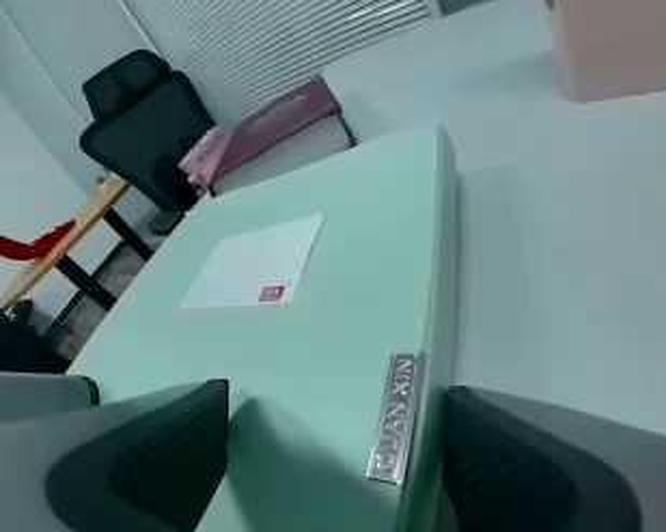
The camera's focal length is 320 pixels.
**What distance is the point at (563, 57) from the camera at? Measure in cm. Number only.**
17.1

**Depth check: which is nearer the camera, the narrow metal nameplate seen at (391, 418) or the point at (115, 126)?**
narrow metal nameplate seen at (391, 418)

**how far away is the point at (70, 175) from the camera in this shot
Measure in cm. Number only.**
246.5

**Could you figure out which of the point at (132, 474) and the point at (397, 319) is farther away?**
point at (397, 319)

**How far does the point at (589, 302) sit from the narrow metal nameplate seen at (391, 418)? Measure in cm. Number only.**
9.5

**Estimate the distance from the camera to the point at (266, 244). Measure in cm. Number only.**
14.1

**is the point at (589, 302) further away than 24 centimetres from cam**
no

